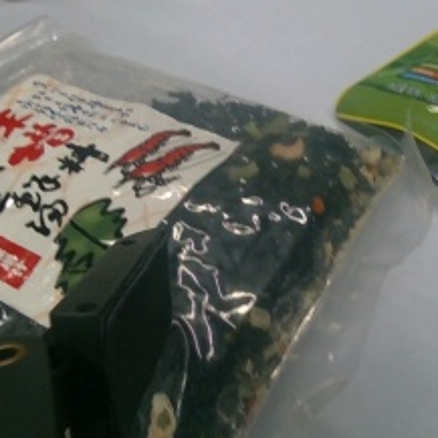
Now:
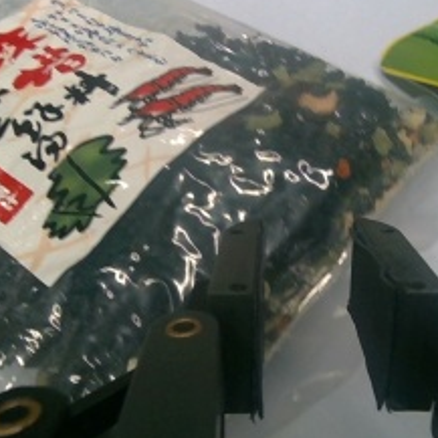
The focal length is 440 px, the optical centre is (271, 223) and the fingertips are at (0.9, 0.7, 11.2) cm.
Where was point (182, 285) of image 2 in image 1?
[192, 322]
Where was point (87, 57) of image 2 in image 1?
[75, 130]
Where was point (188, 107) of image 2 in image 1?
[175, 166]
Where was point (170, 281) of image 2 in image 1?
[182, 320]
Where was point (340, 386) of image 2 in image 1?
[341, 391]
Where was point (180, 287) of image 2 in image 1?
[191, 325]
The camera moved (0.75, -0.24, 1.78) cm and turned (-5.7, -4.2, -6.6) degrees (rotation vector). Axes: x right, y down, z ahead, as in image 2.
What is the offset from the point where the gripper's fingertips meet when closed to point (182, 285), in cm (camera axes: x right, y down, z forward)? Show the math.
In image 1: (192, 322)
Lens distortion: small
Corrected for the turn = (192, 322) rotated by (5.7, 4.2, 6.6) degrees = (218, 269)
Disparity in x = 218 − 182 = 36 px
Pixels from centre = 218 − 271 = -53 px
Depth = (focal length × move right − pixels from centre × move ahead) ÷ disparity = (440 × 0.75 − (-53) × 1.78) ÷ 36 = (330 − (-94.34)) ÷ 36 = 424.34 ÷ 36 = 11.8 cm
Right of the camera = (x − centre x) × depth ÷ focal length = (182 − 271) × 11.8 ÷ 440 = -2.4 cm
Down from the camera = (y − centre y) × depth ÷ focal length = (285 − 223) × 11.8 ÷ 440 = 1.7 cm
From the fingertips = (right, down, depth) − fingertips = (-2.4, 1.7, 11.8) − (0.9, 0.7, 11.2) = (-3.3, 1.0, 0.6) cm
Between the fingers? maybe
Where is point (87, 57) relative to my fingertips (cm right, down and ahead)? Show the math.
In image 1: (75, 130)
Lens distortion: small
Corrected for the turn = (75, 130) rotated by (5.7, 4.2, 6.6) degrees = (122, 66)
Disparity in x = 122 − 87 = 35 px
Pixels from centre = 122 − 271 = -149 px
Depth = (focal length × move right − pixels from centre × move ahead) ÷ disparity = (440 × 0.75 − (-149) × 1.78) ÷ 35 = (330 − (-265.22)) ÷ 35 = 595.22 ÷ 35 = 17.0 cm
Right of the camera = (x − centre x) × depth ÷ focal length = (87 − 271) × 17.0 ÷ 440 = -7.1 cm
Down from the camera = (y − centre y) × depth ÷ focal length = (57 − 223) × 17.0 ÷ 440 = -6.4 cm
From the fingertips = (right, down, depth) − fingertips = (-7.1, -6.4, 17.0) − (0.9, 0.7, 11.2) = (-8.0, -7.1, 5.8) cm
Between the fingers? no
